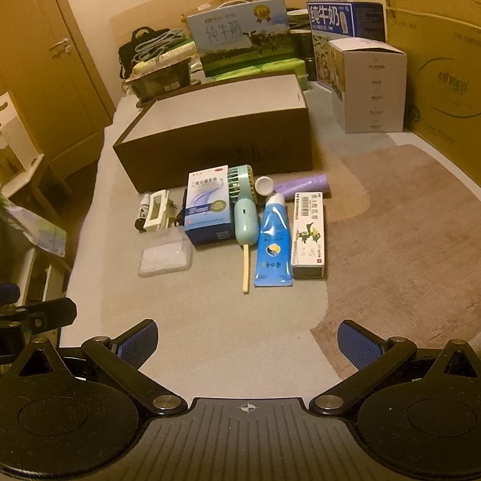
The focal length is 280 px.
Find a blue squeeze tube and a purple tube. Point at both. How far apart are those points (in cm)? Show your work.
Blue squeeze tube: at (273, 251), depth ≈ 35.5 cm
Purple tube: at (317, 182), depth ≈ 39.1 cm
Difference across the image ≈ 12.3 cm
Depth difference = 39.1 − 35.5 = 3.6 cm
Distance = √(difference across the image² + depth difference²) = √(12.3² + 3.6²) = 12.8 cm
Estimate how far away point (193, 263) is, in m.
0.38
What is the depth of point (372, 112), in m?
0.46
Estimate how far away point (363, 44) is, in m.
0.38
